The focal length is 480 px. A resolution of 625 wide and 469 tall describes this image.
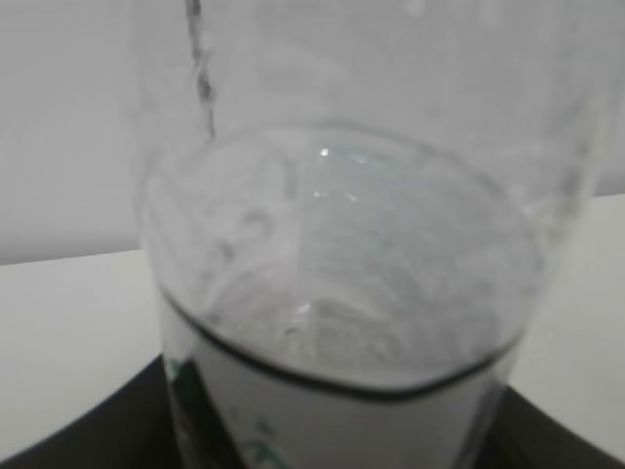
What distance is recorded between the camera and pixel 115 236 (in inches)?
14.57

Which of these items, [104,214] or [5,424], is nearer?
[5,424]

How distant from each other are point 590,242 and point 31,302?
42.3 centimetres

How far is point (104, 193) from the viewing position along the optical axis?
34.7cm

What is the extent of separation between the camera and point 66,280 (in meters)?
0.350

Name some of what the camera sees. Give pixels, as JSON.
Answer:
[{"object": "bottle", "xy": [342, 294]}]

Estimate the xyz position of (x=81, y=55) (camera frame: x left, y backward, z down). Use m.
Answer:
(0.142, -0.293, -0.101)

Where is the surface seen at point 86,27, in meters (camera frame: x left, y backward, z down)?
(0.135, -0.286, -0.114)

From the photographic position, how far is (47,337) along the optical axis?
0.308m

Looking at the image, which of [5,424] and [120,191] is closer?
[5,424]

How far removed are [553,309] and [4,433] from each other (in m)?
0.334

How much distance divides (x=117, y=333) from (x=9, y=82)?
16.8 centimetres

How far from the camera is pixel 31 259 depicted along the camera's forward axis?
14.46 inches

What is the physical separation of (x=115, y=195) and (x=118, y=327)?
0.313ft

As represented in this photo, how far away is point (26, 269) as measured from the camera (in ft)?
1.175

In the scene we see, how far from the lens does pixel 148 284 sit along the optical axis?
1.153 ft

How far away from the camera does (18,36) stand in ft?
0.923
